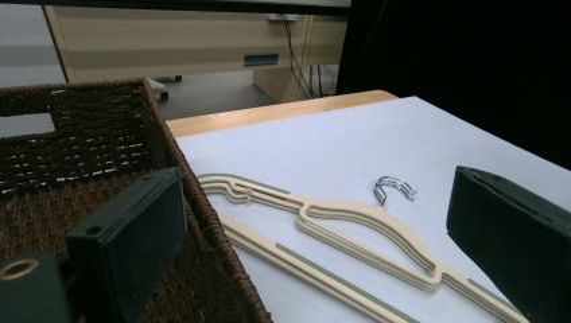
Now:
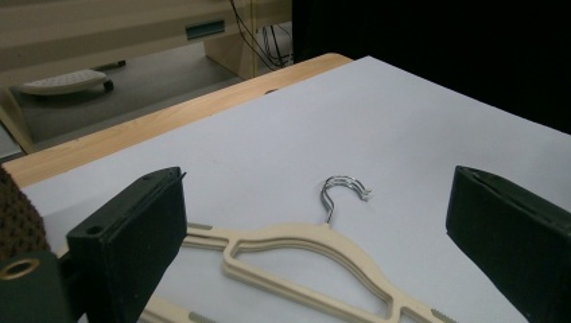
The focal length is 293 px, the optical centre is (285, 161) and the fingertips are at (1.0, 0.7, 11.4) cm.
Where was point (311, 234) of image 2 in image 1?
[369, 212]
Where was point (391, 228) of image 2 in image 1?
[433, 221]
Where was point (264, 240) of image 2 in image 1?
[331, 209]
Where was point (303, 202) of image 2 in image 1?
[359, 192]
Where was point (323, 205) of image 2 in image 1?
[376, 197]
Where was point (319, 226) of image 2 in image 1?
[376, 208]
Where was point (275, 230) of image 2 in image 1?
[340, 204]
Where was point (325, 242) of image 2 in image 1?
[380, 219]
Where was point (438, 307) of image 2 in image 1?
[473, 279]
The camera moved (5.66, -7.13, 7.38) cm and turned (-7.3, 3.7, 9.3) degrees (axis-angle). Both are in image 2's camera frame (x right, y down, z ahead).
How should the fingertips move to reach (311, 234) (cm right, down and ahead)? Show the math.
Match in image 1: (369, 212)
Lens distortion: small
Without the rotation = (369, 212) rotated by (7.3, -3.7, -9.3) degrees = (352, 162)
Parallax in y = 162 - 234 = -72 px
Pixels from centre = 162 - 161 = 1 px
Depth = (focal length * move down - pixels from centre * move ahead) / parallax = (293 * (-7.13) - 1 * 7.38) / (-72) = (-2089.09 - 7.38) / (-72) = -2096.47 / (-72) = 29.1 cm
Right of the camera = (x - centre x) * depth / focal length = (311 - 285) * 29.1 / 293 = 2.6 cm
Down from the camera = (y - centre y) * depth / focal length = (234 - 161) * 29.1 / 293 = 7.3 cm
Offset = (right, down, depth) - fingertips = (2.6, 7.3, 29.1) - (1.0, 0.7, 11.4) = (1.6, 6.6, 17.7) cm
Between the fingers? no
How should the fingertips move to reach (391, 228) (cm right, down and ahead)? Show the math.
Match in image 1: (433, 221)
Lens distortion: small
Without the rotation = (433, 221) rotated by (7.3, -3.7, -9.3) degrees = (413, 160)
Parallax in y = 160 - 228 = -68 px
Pixels from centre = 160 - 161 = -1 px
Depth = (focal length * move down - pixels from centre * move ahead) / parallax = (293 * (-7.13) - (-1) * 7.38) / (-68) = (-2089.09 - (-7.38)) / (-68) = -2081.71 / (-68) = 30.6 cm
Right of the camera = (x - centre x) * depth / focal length = (391 - 285) * 30.6 / 293 = 11.1 cm
Down from the camera = (y - centre y) * depth / focal length = (228 - 161) * 30.6 / 293 = 7.0 cm
Offset = (right, down, depth) - fingertips = (11.1, 7.0, 30.6) - (1.0, 0.7, 11.4) = (10.1, 6.3, 19.2) cm
Between the fingers? no
